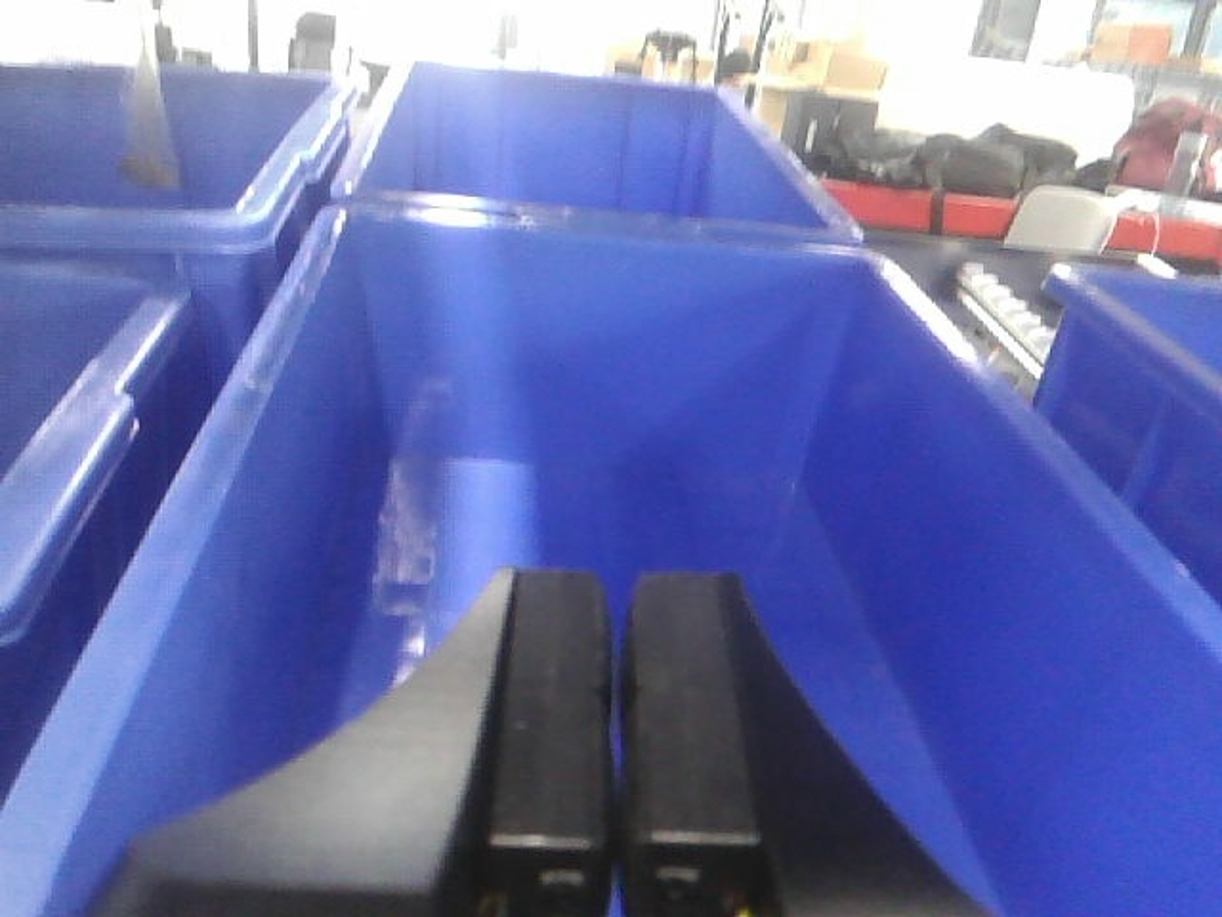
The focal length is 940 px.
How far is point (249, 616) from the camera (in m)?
0.35
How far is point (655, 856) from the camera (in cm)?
7.2
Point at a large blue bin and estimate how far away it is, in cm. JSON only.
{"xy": [464, 396], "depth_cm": 61.8}
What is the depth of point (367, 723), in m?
0.08
